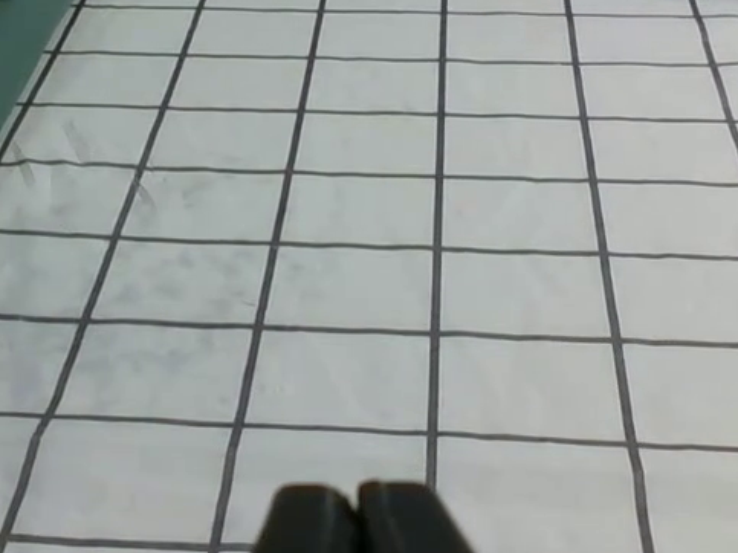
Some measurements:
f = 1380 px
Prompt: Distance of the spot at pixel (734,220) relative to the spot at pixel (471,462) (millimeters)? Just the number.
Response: 134

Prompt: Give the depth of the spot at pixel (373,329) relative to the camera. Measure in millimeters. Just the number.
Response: 375

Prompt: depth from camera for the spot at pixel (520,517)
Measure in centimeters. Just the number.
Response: 32.1

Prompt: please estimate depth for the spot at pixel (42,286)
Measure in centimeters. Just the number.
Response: 38.9

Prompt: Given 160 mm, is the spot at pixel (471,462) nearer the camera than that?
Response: no

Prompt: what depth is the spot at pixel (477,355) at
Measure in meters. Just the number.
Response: 0.367

